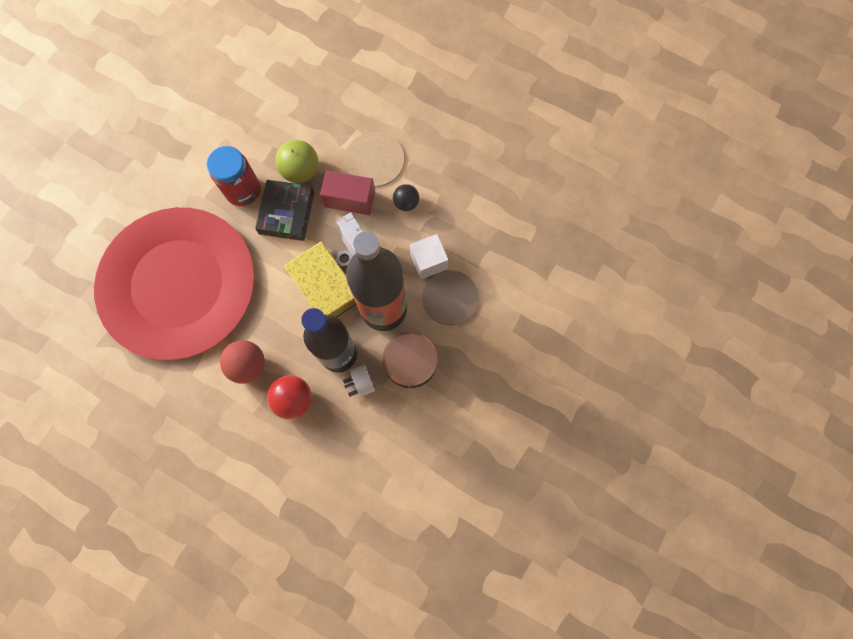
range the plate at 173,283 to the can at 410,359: 41.2 cm
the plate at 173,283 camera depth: 106.7 cm
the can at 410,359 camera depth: 100.3 cm
